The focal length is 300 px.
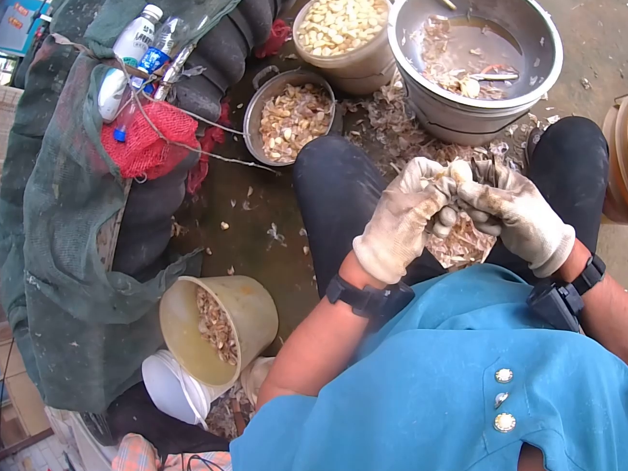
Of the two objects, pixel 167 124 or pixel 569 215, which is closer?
pixel 569 215

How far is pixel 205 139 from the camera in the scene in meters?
0.942

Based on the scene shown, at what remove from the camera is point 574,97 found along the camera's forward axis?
1.846 ft

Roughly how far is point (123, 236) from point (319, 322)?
51.9cm

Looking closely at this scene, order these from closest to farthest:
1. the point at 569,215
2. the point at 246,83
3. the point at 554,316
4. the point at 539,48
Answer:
the point at 554,316 → the point at 569,215 → the point at 539,48 → the point at 246,83

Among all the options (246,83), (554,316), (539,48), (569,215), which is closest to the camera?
(554,316)

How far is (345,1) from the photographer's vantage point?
1.943 ft

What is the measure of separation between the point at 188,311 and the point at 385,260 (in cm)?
82.6

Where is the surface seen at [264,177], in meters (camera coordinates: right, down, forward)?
(-0.166, -0.187, 0.952)

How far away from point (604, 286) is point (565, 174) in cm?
17.2

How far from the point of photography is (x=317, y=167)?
1.337 feet

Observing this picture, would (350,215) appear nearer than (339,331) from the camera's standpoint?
No

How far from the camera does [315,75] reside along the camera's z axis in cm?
71.7

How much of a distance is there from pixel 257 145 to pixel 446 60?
21.99 inches

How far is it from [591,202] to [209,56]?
0.752 m

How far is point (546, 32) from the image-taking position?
0.307 m

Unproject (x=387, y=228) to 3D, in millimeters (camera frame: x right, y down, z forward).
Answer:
(72, -7, 285)

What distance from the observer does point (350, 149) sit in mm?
426

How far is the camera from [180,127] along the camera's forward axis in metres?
0.443

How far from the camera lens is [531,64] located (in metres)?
0.379

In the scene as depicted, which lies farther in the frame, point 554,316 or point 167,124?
point 167,124

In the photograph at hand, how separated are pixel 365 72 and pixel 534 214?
24.36 inches

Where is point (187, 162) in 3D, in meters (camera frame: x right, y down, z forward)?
(-0.352, -0.191, 0.735)
